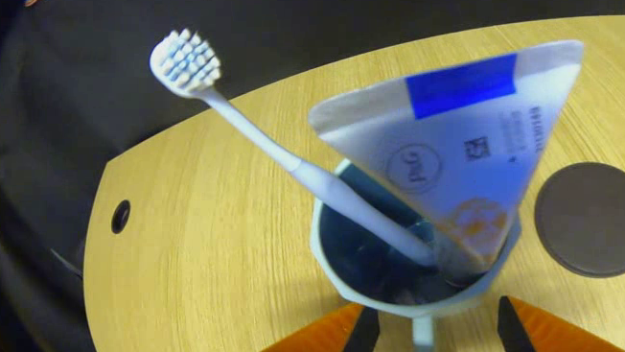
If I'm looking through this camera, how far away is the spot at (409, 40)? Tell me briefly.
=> About 32.4 cm from the camera.
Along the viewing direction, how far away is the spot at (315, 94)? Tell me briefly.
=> Roughly 38.3 cm from the viewpoint.
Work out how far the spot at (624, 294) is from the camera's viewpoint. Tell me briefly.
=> Estimated at 12.5 cm.
